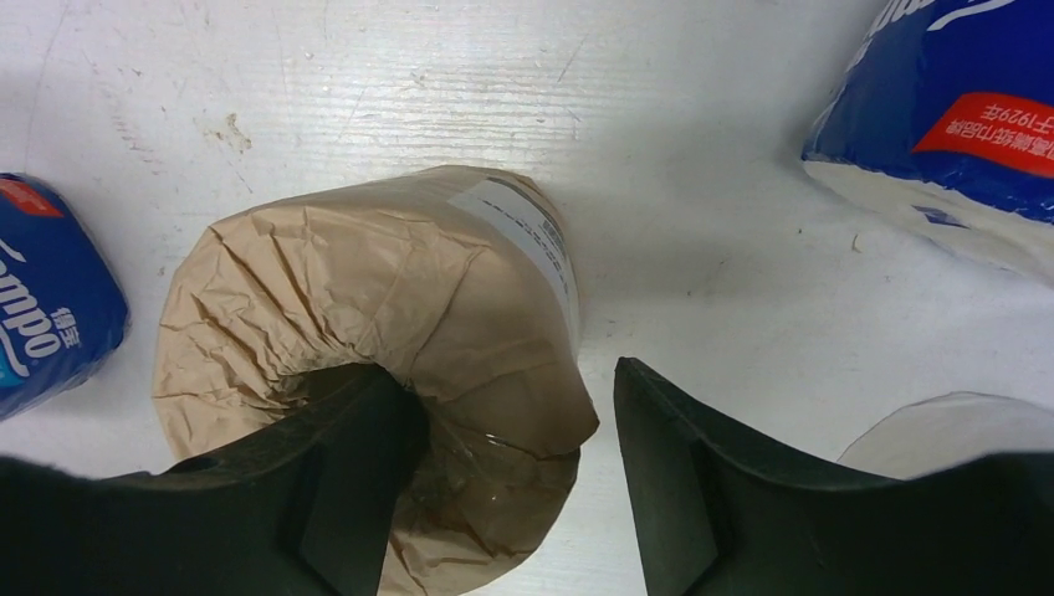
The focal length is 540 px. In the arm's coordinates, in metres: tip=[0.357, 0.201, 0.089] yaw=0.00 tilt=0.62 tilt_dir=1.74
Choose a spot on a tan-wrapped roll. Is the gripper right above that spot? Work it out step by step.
Tan-wrapped roll: pixel (404, 273)
Where the gripper would land: (512, 363)
Error right in the image ≈ -0.018 m
Error up in the image ≈ 0.032 m
Image right, in the arm's axes = (cos(yaw), sin(yaw)) = (cos(0.00), sin(0.00)) = (1.000, 0.000)
Image up, in the arm's axes = (-sin(yaw), cos(yaw)) = (0.000, 1.000)
Move = error right * image right + error up * image up = -0.018 * (1.000, 0.000) + 0.032 * (0.000, 1.000) = (-0.018, 0.032) m
Goal = tip + move = (0.357, 0.201) + (-0.018, 0.032) = (0.339, 0.233) m
Distance to move = sqrt((-0.018)^2 + 0.032^2) = 0.037 m
Lined up (within 0.02 m)? 0.037 >= 0.02, so no
